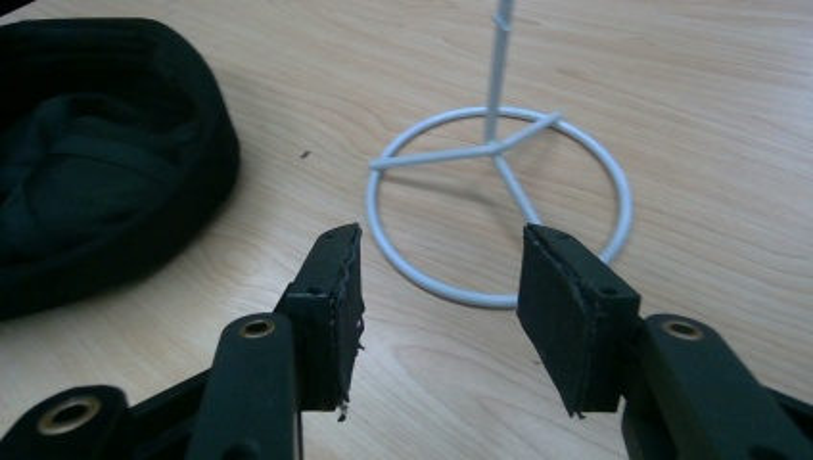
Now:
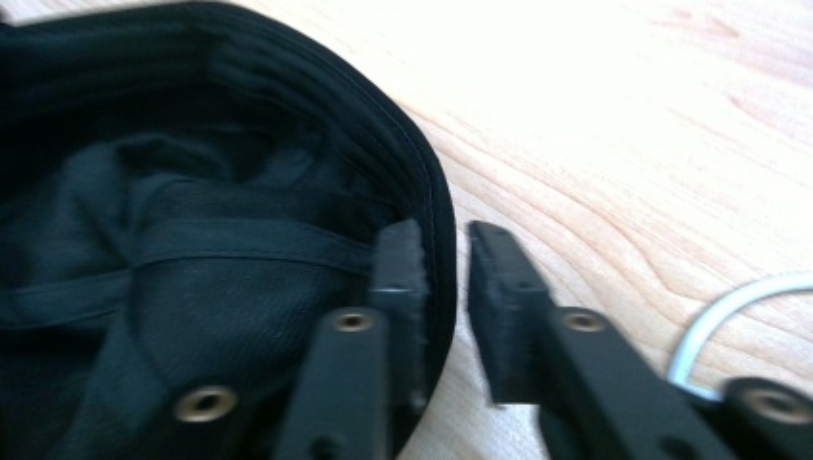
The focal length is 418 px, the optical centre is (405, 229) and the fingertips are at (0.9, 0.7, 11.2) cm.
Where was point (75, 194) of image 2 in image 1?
[42, 121]
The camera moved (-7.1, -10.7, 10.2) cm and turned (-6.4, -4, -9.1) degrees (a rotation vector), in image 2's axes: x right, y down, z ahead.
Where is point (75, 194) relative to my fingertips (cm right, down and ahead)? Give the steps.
Match in image 1: (42, 121)
Lens distortion: small
Corrected for the turn = (42, 121) rotated by (6.4, 4, 9.1) degrees = (101, 23)
Shift in y = 23 - 194 = -171 px
Pixels from centre = 23 - 229 = -206 px
Depth = (focal length · move down - pixels from centre · move ahead) / shift = (418 · (-10.7) - (-206) · 10.2) / (-171) = (-4472.6 - (-2101.2)) / (-171) = -2371.4 / (-171) = 13.9 cm
Right of the camera = (x - centre x) · depth / focal length = (75 - 405) · 13.9 / 418 = -11.0 cm
Down from the camera = (y - centre y) · depth / focal length = (194 - 229) · 13.9 / 418 = -1.2 cm
Offset = (right, down, depth) - fingertips = (-11.0, -1.2, 13.9) - (0.9, 0.7, 11.2) = (-11.9, -1.9, 2.7) cm
Would the fingertips close on that exact spot? no
